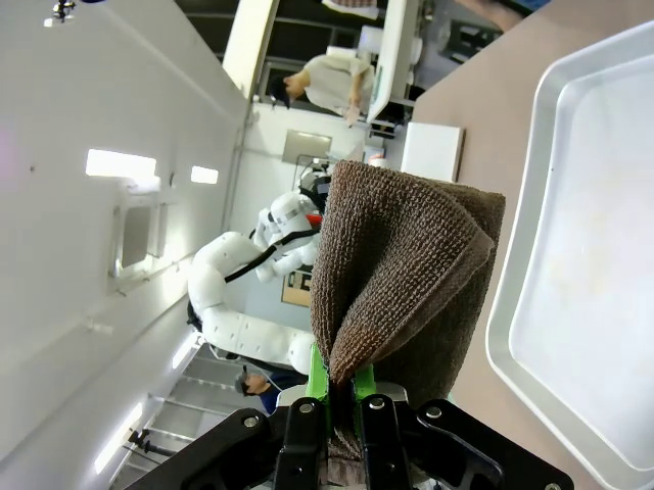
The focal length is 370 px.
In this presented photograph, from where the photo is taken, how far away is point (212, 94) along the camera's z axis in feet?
13.263

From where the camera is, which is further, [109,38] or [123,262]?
[123,262]

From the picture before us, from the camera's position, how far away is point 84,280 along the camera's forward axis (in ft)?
7.340

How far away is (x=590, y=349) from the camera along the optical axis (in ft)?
0.866

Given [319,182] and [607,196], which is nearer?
[607,196]

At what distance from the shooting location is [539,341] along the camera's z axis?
0.343 metres

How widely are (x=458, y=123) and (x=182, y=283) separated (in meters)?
4.200

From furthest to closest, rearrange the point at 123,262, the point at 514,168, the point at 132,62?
the point at 123,262 → the point at 132,62 → the point at 514,168

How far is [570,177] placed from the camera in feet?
1.073

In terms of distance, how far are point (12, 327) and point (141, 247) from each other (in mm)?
1688

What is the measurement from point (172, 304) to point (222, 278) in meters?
3.437

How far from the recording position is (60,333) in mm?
1987

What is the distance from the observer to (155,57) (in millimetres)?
2548

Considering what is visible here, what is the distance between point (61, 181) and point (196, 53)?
7.373ft

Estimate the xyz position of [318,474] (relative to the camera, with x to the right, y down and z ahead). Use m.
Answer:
(-0.002, 0.050, 0.074)

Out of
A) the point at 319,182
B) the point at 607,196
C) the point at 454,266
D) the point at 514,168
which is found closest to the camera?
the point at 454,266

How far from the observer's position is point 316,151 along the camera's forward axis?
206.64 inches

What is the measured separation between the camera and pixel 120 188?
2.559m

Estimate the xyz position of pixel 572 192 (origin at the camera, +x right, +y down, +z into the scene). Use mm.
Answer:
(251, -62, 322)

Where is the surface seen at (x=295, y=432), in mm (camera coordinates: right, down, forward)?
(-8, 45, 87)

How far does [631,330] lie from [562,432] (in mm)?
103

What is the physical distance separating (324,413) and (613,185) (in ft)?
1.058

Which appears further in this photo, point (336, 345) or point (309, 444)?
point (336, 345)
